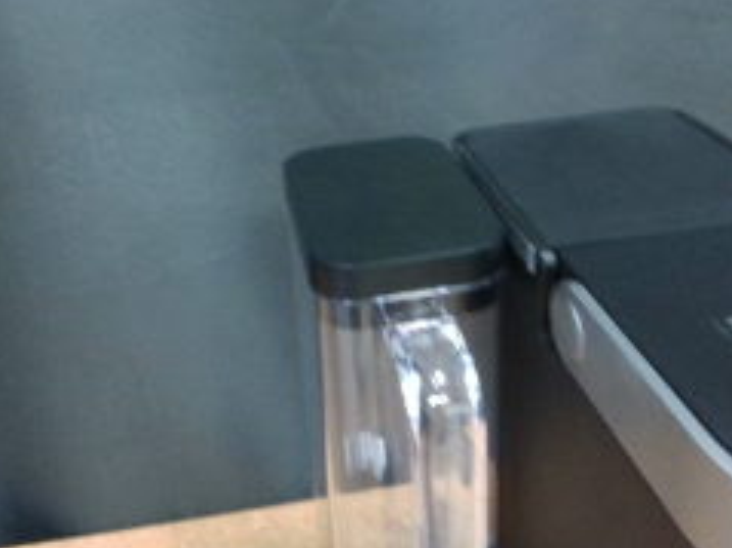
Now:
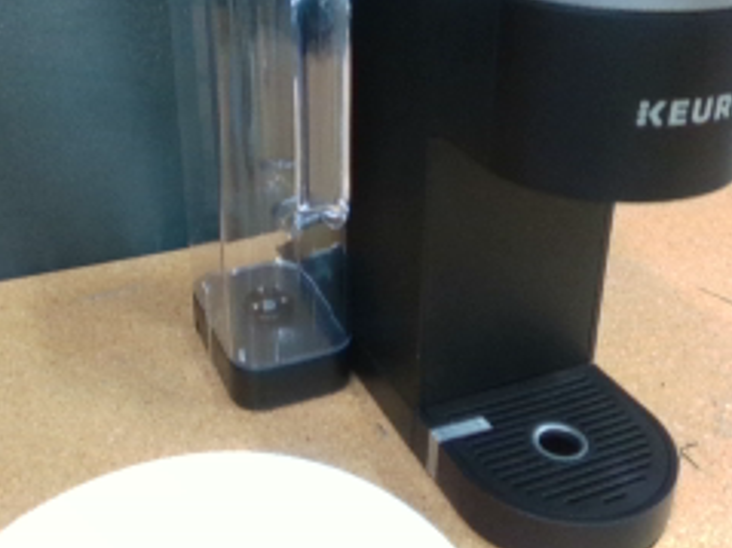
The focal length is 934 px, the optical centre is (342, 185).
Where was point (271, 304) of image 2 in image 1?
out of view
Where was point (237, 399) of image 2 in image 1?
out of view
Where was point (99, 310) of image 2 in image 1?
out of view
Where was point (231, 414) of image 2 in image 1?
out of view
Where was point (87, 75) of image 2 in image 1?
[227, 325]
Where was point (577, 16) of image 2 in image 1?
out of view
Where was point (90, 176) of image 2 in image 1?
[229, 423]
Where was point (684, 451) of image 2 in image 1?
out of view
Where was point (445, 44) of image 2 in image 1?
[612, 520]
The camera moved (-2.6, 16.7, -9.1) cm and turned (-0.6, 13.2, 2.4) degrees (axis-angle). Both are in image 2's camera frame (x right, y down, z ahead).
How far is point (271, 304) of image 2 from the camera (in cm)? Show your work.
Match in image 1: out of view, so can't triangulate
Estimated depth: about 53.7 cm
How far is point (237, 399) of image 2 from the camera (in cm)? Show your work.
Match in image 1: out of view, so can't triangulate
Estimated depth: about 55.9 cm
